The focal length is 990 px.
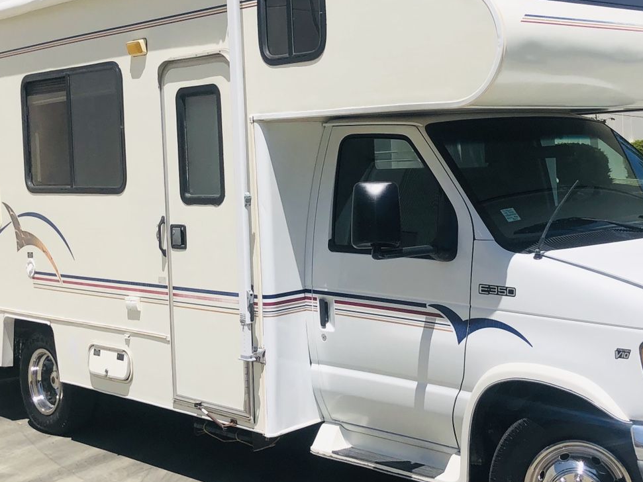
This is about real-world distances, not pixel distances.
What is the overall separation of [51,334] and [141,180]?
5.43 ft

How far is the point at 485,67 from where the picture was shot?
4.18m

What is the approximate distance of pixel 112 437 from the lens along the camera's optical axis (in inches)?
291

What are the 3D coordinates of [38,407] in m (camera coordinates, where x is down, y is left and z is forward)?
(1.22, 2.09, 7.55)

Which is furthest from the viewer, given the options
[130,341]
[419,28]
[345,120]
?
[130,341]

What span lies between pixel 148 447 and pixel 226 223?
2.28m

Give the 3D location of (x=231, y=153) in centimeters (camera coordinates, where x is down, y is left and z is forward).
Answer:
(-48, 49, 545)

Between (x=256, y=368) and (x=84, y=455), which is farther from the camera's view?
(x=84, y=455)

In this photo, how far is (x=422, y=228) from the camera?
4.90m

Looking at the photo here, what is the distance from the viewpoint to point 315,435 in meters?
6.47

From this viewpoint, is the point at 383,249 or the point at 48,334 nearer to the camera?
the point at 383,249

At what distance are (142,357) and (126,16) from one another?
6.88ft

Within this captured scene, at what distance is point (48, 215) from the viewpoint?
6.91 m

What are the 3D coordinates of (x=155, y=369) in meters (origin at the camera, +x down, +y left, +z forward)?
(0.77, 1.00, 6.12)

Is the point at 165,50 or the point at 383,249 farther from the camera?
the point at 165,50

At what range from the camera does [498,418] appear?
15.5ft

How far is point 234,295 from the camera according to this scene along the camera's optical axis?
5.50 meters

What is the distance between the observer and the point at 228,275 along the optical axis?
18.2 feet

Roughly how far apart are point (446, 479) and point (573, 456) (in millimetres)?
667

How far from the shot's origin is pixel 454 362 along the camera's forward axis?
4707 millimetres

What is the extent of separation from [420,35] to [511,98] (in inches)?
19.7

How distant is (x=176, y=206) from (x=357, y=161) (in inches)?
48.8

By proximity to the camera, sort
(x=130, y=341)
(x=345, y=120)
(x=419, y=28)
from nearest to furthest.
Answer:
(x=419, y=28) < (x=345, y=120) < (x=130, y=341)
